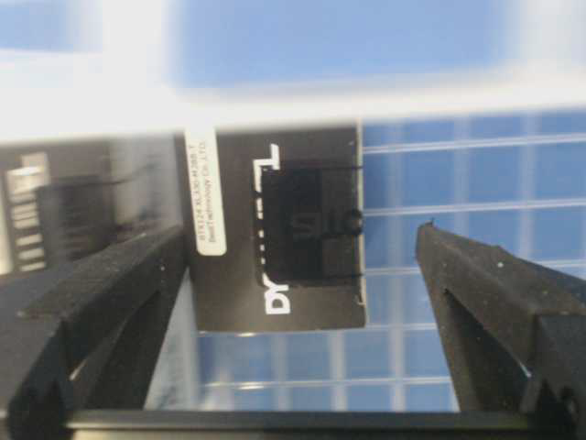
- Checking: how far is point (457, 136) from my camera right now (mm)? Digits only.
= 192
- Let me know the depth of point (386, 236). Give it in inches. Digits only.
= 8.0
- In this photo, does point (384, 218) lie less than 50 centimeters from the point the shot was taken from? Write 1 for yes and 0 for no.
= 1
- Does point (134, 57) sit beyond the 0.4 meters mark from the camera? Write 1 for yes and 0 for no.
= 0
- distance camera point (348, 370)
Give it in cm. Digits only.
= 22.0
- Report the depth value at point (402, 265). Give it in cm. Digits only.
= 20.6
